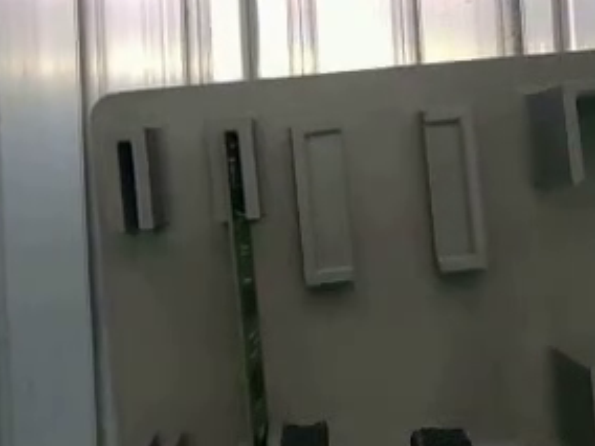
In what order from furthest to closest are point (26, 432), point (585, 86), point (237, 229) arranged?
point (26, 432) → point (237, 229) → point (585, 86)

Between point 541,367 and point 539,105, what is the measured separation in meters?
0.096

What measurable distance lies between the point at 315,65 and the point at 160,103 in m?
0.059

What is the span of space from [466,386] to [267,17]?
0.155 metres

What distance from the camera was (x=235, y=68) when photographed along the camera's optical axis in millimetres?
308

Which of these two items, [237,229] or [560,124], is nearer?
[560,124]

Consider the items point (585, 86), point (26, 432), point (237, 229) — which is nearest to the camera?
point (585, 86)

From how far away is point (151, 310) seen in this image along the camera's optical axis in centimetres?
30.6

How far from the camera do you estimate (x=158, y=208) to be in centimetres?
29.1

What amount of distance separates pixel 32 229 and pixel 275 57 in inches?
4.35

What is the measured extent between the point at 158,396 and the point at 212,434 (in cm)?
2.4

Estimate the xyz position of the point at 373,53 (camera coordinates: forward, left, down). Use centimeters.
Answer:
(30.9, -2.9, -6.4)

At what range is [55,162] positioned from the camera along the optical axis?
1.019 feet

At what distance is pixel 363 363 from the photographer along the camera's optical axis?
0.308 metres

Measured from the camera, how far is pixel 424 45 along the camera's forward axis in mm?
308

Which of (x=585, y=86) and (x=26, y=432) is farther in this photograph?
(x=26, y=432)

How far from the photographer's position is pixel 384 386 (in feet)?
1.012

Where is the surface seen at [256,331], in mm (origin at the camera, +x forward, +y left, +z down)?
(306, 15, 39)

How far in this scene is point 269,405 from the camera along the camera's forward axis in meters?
0.309

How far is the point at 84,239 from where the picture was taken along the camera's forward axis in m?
0.312

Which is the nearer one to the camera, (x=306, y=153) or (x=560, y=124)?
(x=560, y=124)

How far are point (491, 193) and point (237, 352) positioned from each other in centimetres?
10.9

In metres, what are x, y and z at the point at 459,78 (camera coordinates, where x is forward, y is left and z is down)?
(0.302, -0.060, -0.053)
